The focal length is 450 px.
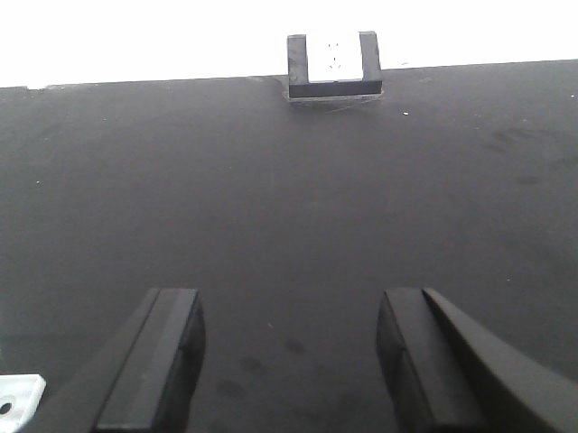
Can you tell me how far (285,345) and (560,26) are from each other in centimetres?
71.4

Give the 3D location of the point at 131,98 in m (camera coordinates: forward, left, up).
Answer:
(0.733, 0.255, 0.168)

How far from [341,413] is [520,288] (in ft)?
0.686

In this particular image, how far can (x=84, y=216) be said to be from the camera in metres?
0.518

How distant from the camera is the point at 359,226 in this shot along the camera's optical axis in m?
0.486

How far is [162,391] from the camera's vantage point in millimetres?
80

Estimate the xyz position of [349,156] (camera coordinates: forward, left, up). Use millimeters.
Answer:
(587, -81, 59)

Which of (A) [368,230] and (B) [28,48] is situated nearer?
(A) [368,230]

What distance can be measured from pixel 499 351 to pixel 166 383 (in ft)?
0.203

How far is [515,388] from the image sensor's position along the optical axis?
72mm

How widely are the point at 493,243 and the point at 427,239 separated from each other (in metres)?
0.066

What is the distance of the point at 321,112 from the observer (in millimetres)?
680

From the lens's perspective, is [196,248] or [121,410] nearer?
[121,410]

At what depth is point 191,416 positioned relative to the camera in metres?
0.338

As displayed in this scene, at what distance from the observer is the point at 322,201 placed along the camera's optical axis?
0.521 meters

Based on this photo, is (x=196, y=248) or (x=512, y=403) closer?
(x=512, y=403)

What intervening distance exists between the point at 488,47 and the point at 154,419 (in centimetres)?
83.6

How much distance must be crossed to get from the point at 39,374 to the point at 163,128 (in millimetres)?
386

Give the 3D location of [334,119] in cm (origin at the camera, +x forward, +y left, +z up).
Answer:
(66.2, -7.0, 12.2)

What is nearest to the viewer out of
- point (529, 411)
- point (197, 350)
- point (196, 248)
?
point (529, 411)

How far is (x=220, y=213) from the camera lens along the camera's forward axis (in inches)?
20.18

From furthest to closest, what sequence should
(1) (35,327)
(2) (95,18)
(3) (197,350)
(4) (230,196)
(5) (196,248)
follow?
(2) (95,18), (4) (230,196), (5) (196,248), (1) (35,327), (3) (197,350)

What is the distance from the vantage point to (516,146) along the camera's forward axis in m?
0.590
